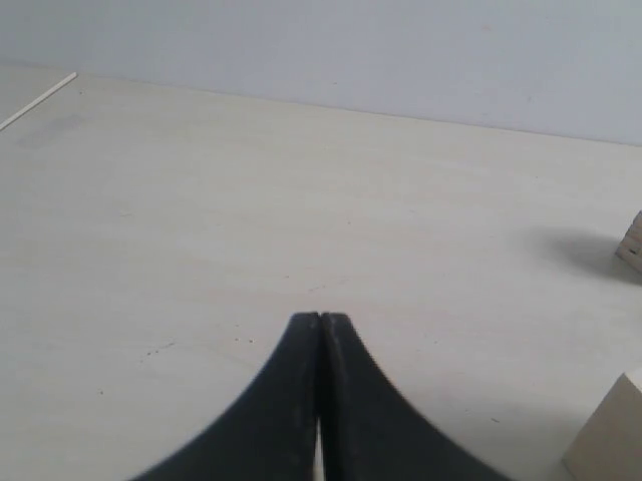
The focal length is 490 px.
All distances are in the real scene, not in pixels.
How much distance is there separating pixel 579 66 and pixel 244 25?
0.407 m

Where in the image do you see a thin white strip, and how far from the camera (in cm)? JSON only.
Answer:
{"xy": [50, 92], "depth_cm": 60.6}

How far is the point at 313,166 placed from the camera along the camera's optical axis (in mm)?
525

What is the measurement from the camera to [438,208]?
48.3cm

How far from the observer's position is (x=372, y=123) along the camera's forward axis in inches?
24.72

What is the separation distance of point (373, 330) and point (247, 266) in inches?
4.39

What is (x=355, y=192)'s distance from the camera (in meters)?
0.491

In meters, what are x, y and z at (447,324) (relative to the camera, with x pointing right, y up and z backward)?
(0.093, -0.077, -0.360)

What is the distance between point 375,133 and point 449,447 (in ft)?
1.827

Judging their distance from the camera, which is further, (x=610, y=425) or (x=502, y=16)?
(x=502, y=16)

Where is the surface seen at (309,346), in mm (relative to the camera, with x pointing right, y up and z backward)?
(-2, -25, -97)

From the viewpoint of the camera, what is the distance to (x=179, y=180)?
0.479 m

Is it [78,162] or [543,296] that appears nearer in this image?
[543,296]

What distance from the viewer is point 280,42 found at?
0.612m

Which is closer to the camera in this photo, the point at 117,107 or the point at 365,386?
the point at 365,386

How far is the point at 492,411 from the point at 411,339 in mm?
67

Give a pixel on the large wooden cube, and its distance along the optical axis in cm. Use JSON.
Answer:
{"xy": [611, 441], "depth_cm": 24.8}

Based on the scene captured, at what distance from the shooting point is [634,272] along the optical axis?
434mm

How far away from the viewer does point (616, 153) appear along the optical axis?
2.045ft
